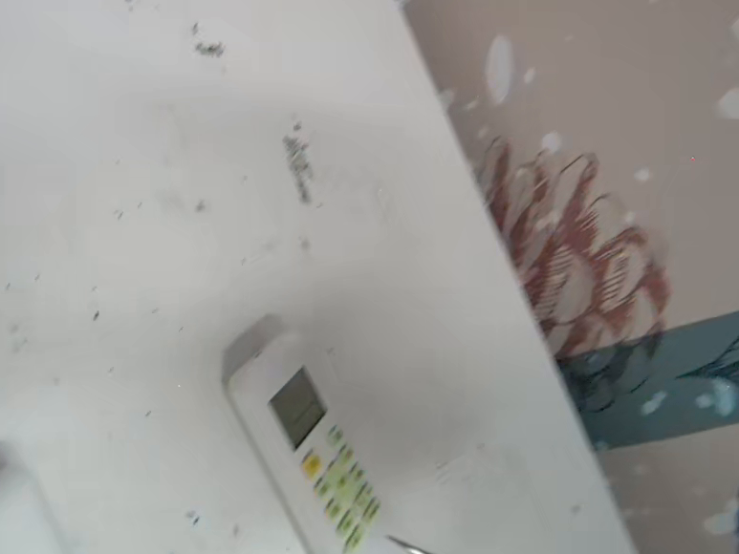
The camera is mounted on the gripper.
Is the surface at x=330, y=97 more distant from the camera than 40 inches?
Nope
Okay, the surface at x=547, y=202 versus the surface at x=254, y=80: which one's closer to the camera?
The surface at x=254, y=80, I think.
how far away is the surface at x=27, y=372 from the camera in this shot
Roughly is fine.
Roughly 9 inches.
